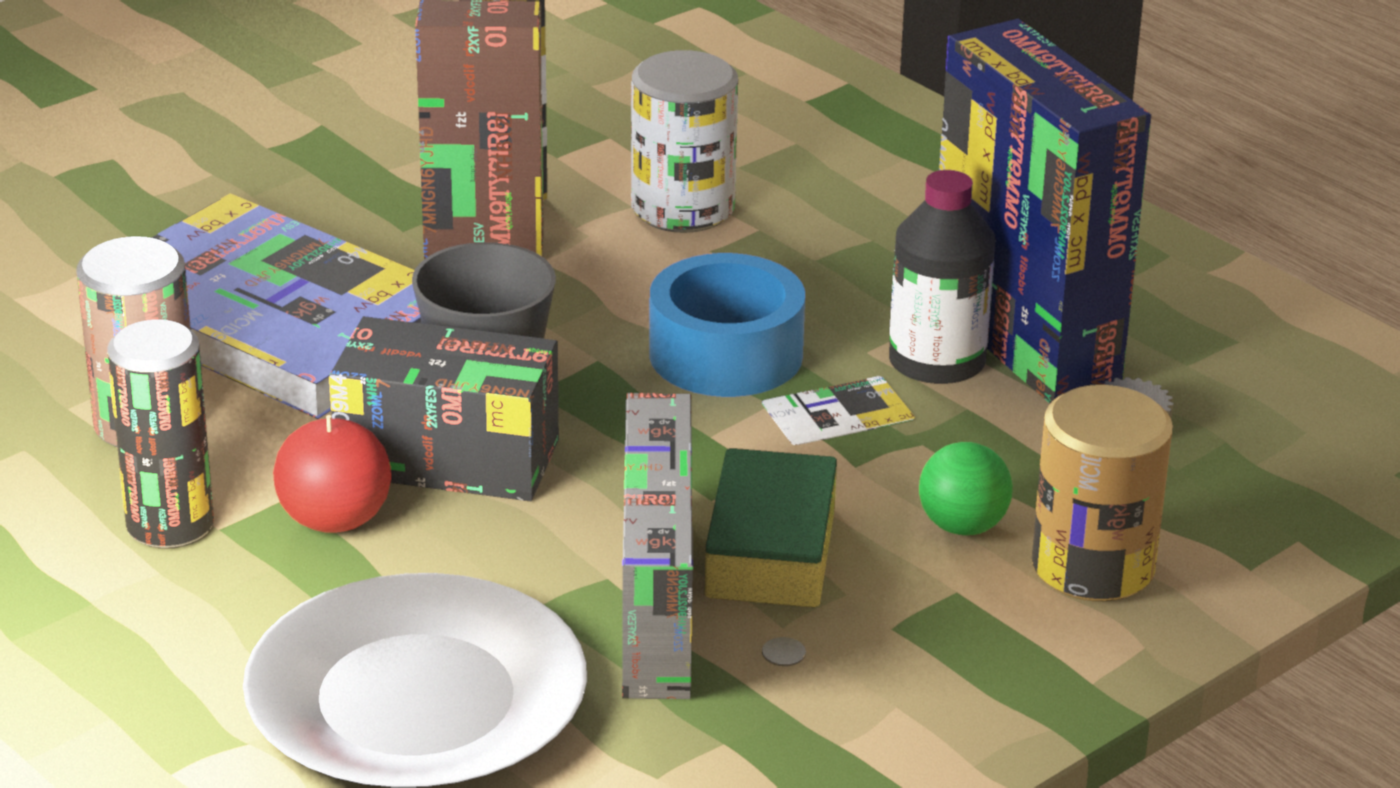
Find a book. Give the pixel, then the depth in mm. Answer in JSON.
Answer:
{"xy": [280, 298], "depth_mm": 2056}

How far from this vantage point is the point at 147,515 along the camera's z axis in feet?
6.07

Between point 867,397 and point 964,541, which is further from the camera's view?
point 867,397

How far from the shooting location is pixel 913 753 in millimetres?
1719

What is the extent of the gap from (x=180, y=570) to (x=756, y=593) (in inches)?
13.52

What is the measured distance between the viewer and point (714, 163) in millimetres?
2163

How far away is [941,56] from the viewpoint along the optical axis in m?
3.44

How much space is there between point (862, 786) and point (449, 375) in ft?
1.26

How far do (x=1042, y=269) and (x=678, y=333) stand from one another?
237mm

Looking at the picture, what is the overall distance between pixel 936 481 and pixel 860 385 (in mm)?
179

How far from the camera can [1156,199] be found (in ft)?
12.65

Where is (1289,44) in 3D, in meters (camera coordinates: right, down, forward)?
(0.800, -0.474, 4.217)

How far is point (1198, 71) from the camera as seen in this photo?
13.601 feet

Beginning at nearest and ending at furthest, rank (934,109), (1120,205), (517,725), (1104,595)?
(517,725) → (1104,595) → (1120,205) → (934,109)

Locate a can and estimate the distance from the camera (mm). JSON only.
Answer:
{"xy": [161, 433], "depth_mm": 1817}

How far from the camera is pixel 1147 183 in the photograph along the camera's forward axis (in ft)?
12.76

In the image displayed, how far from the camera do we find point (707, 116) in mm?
2139

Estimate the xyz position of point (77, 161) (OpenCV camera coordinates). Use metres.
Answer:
(-0.453, -0.169, 2.263)

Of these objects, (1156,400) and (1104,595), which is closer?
(1104,595)
